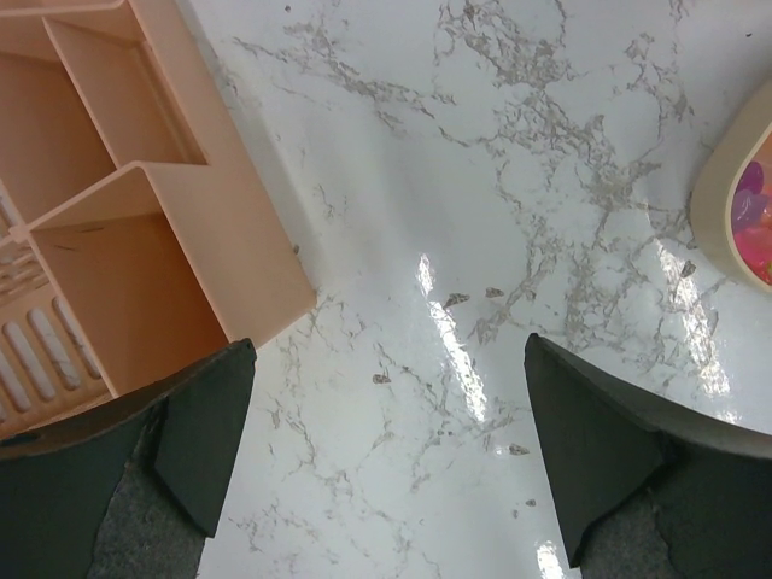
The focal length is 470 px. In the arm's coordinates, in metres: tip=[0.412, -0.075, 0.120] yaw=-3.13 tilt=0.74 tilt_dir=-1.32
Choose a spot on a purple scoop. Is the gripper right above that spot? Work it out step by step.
Purple scoop: at (752, 181)
Where the gripper would land: (432, 293)
Offset right in the image ≈ 0.137 m
Offset up in the image ≈ 0.054 m
Image right, in the arm's axes = (cos(yaw), sin(yaw)) = (cos(-3.13), sin(-3.13)) = (-1.000, -0.012)
Image up, in the arm's axes = (-sin(yaw), cos(yaw)) = (0.012, -1.000)
Move = offset right · image right + offset up · image up = 0.137 · (-1.000, -0.012) + 0.054 · (0.012, -1.000) = (-0.136, -0.056) m
New position = tip + move = (0.412, -0.075) + (-0.136, -0.056) = (0.276, -0.131) m
Length of the move = √((-0.136)² + (-0.056)²) = 0.147 m
Lined up (within 0.02 m)? 0.147 ≥ 0.02, so no
